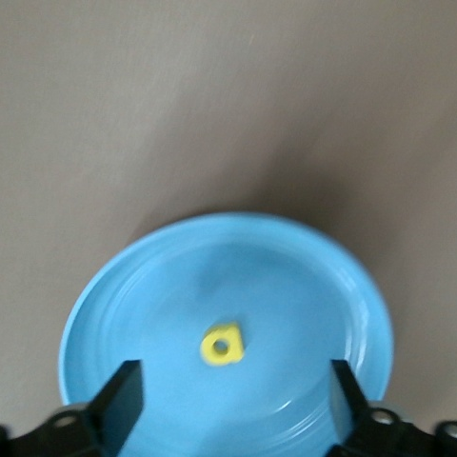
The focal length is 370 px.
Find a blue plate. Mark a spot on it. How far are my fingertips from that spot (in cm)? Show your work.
Where the fingertips would meet: pixel (236, 372), depth ≈ 16.4 cm
Blue plate: pixel (307, 307), depth ≈ 23.2 cm
Ahead = object depth - fingertip depth = 23.2 - 16.4 = 6.8 cm
Right of the fingertips ≈ 4.0 cm
Down from the fingertips ≈ -1.6 cm
Total distance = sqrt(ahead^2 + right^2 + down^2) = sqrt(6.8^2 + 4.0^2 + (-1.6)^2) = 8.0 cm
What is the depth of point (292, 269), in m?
0.224
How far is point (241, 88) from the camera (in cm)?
20.5
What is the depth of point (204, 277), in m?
0.221
